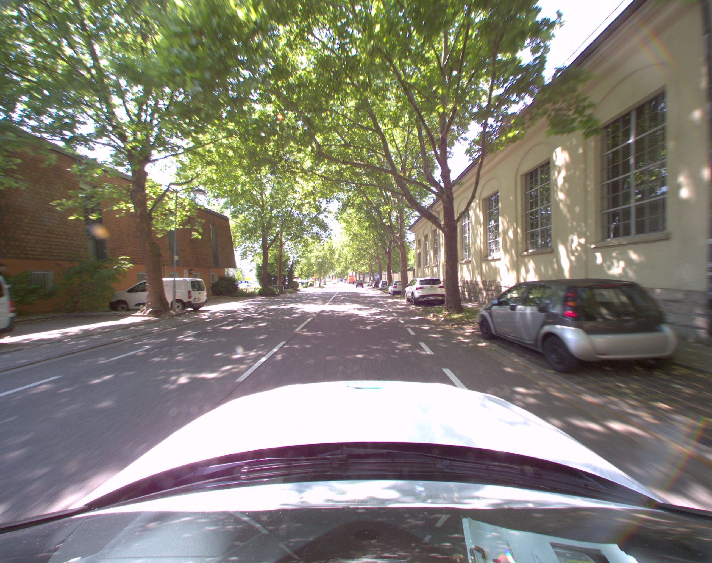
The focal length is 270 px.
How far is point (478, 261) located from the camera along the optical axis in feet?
50.9

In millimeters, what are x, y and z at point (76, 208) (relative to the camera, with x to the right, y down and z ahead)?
(-11458, -2849, 10727)

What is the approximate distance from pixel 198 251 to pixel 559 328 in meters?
25.1

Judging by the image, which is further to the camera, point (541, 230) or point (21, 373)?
point (541, 230)

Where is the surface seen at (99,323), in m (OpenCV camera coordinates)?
(-10.47, 1.71, 10.66)

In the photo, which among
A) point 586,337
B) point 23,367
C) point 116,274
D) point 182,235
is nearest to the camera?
point 586,337

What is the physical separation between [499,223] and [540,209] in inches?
93.1

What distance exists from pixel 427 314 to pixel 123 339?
34.9 ft

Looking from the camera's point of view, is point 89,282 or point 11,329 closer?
point 11,329

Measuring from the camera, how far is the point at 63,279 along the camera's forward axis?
13008 millimetres

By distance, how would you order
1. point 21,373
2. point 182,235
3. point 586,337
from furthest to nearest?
1. point 182,235
2. point 21,373
3. point 586,337

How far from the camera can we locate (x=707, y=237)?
515cm

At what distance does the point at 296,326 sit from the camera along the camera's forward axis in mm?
9057

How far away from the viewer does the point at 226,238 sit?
90.2ft

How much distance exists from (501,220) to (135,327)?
15.9m

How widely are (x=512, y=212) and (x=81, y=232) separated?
20.6 metres

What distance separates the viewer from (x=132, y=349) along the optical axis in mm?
6390

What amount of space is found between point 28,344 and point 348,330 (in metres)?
8.60

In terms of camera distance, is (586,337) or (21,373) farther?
(21,373)

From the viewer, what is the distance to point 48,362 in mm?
5566

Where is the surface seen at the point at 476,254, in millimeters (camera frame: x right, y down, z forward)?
(6812, -1480, 15773)

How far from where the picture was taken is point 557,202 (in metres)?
9.17

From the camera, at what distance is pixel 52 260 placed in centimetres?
1183
